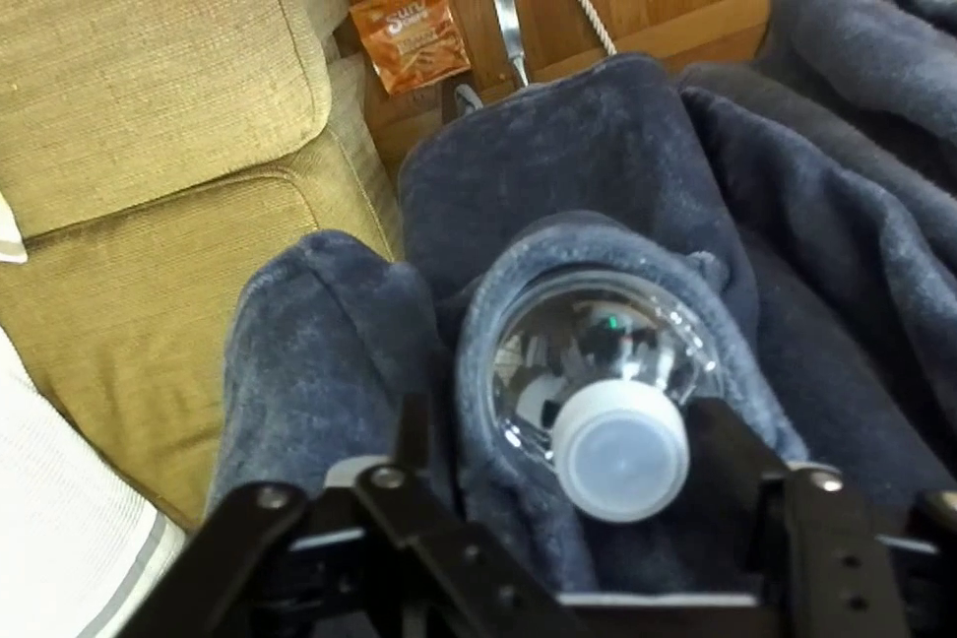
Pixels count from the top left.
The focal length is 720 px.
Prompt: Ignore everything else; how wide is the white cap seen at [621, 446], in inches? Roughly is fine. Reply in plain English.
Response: In reality, the white cap seen at [621, 446] is 1 inch wide.

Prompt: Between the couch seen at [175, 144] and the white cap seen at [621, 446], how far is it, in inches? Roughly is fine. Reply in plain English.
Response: Straight-line distance, the white cap seen at [621, 446] to the couch seen at [175, 144]: 26 inches.

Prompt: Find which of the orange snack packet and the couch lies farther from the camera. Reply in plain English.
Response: In terms of distance to the camera, between the orange snack packet and the couch the larger belongs to the orange snack packet.

